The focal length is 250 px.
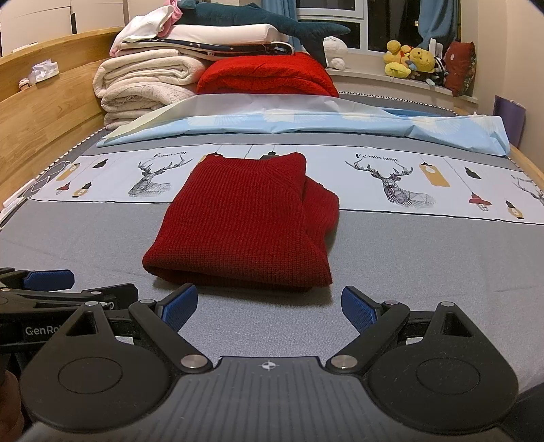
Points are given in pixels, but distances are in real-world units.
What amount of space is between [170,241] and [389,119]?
896 millimetres

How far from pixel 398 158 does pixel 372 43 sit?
1.866 meters

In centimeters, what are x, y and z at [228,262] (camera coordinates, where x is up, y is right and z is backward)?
(-4.3, -5.1, -31.0)

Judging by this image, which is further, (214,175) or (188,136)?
(188,136)

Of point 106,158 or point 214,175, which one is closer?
point 214,175

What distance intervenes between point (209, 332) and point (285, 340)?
3.74 inches

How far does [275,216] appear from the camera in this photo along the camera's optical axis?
1.135ft

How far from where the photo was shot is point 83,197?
1.939 ft

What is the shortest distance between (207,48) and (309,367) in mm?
1201

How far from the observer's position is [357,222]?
44.7 centimetres

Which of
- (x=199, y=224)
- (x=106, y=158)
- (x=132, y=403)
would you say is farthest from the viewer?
(x=106, y=158)

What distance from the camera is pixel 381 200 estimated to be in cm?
49.6

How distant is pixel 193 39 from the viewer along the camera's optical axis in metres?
0.879

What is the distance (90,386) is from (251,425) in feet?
0.124

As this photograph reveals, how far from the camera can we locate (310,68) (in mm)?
875

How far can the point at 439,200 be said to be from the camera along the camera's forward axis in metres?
0.489

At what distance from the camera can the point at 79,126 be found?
3.144ft

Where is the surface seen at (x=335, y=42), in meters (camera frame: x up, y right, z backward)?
(1.107, 0.388, -1.191)

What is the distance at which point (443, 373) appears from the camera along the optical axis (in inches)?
1.75

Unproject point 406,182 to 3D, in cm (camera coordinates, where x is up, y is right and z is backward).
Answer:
(11.1, 33.0, -55.0)

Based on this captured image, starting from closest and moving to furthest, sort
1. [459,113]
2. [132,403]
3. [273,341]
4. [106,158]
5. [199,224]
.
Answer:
[132,403]
[273,341]
[199,224]
[106,158]
[459,113]

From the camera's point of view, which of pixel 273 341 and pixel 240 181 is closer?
pixel 273 341

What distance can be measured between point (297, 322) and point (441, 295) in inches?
8.71
